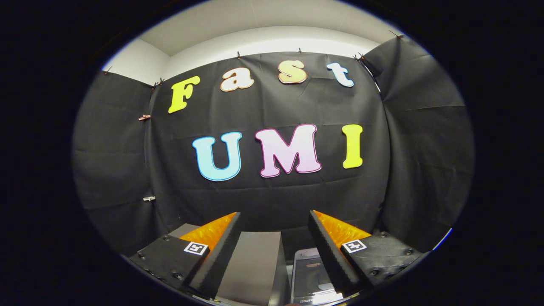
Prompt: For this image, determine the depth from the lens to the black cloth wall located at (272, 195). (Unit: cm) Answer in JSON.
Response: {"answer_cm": 80.7}

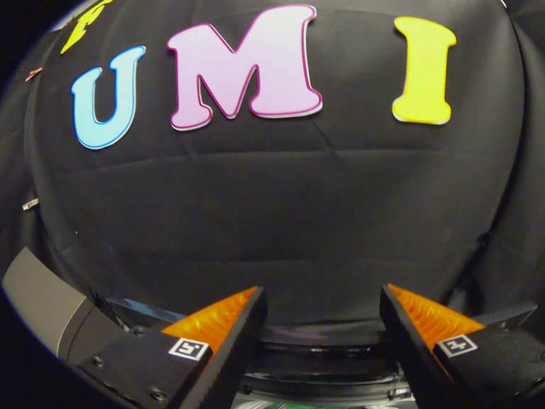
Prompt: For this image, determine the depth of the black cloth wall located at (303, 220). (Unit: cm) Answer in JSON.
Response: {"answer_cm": 58.0}

